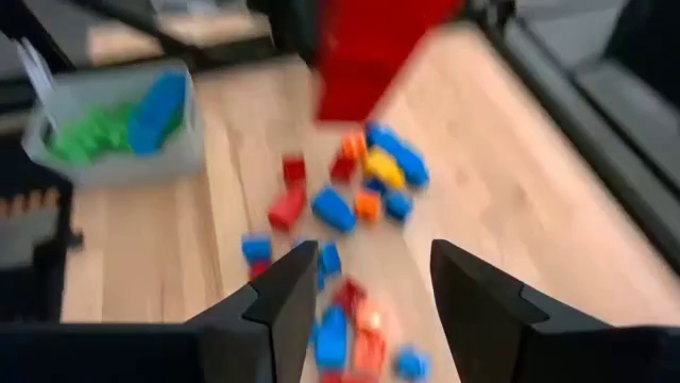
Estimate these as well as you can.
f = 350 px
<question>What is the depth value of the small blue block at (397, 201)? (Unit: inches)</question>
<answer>about 17.2 inches</answer>
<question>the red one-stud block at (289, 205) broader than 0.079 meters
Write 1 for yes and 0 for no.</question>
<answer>0</answer>
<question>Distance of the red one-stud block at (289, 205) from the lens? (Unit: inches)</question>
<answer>about 17.1 inches</answer>
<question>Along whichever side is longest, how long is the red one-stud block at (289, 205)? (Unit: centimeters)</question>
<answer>about 6.5 centimeters</answer>
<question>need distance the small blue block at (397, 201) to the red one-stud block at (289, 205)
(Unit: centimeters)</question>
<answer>about 13.7 centimeters</answer>
